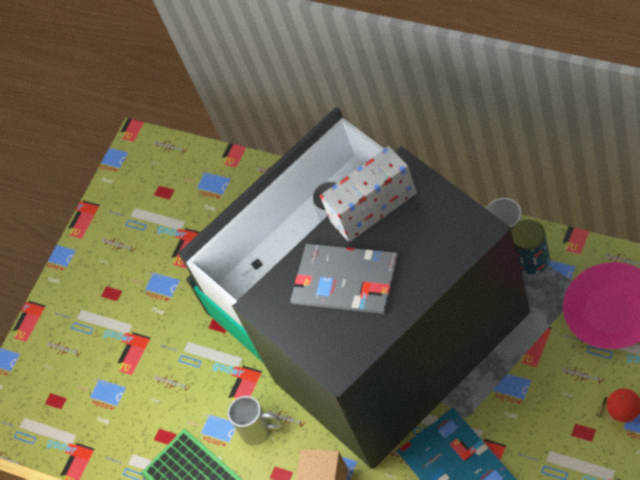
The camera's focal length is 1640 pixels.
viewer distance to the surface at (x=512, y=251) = 320cm
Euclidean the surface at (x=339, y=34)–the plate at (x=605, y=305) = 88cm
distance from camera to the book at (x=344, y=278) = 315cm
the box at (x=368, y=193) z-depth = 313cm
